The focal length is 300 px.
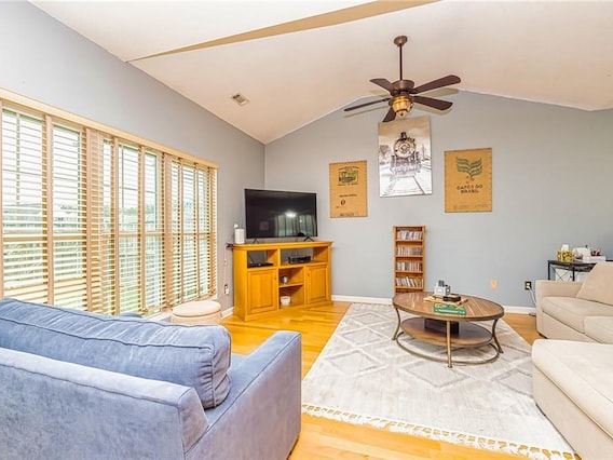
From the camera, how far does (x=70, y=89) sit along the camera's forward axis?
6.94 ft

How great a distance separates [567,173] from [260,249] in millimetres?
4219

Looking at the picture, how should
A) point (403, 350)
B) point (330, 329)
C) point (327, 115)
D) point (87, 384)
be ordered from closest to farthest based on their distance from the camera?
point (87, 384) → point (403, 350) → point (330, 329) → point (327, 115)

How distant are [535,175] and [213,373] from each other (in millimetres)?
4794

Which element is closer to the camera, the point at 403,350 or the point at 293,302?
the point at 403,350

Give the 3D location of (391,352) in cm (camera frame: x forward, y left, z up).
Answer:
(279, -79, -115)

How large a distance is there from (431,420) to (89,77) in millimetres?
3404

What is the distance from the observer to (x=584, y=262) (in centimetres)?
350

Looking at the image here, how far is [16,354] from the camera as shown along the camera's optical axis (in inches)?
37.4

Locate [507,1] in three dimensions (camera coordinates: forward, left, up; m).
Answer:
(2.44, -1.64, 1.86)

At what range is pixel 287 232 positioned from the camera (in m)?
4.53

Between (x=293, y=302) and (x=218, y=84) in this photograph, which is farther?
(x=293, y=302)

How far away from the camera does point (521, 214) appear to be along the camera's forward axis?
13.5ft

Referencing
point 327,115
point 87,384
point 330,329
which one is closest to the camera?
point 87,384

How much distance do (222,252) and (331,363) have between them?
2.13 metres

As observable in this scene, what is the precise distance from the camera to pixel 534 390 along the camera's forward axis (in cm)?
196

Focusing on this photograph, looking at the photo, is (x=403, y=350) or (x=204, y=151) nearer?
(x=403, y=350)

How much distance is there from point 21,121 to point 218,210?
218 cm

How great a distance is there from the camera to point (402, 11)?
264 cm

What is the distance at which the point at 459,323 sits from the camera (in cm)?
305

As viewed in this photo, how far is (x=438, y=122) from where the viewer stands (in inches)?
173

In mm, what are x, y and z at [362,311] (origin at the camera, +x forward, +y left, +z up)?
(4165, -774, -1142)

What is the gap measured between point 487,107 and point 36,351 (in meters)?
5.21
